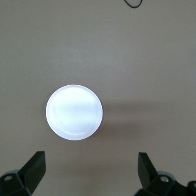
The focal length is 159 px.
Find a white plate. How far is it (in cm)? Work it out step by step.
Position in the image: (74, 112)
Edge pixels: (45, 112), (102, 112)
Size in the image = 102 - 45 = 57 px
Real size: about 18.6 cm
Distance = focal length * real size / size in the image = 159 * 18.6 / 57 = 51.9 cm
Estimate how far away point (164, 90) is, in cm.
52.9
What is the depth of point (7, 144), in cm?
53.9
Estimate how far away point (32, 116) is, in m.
0.531
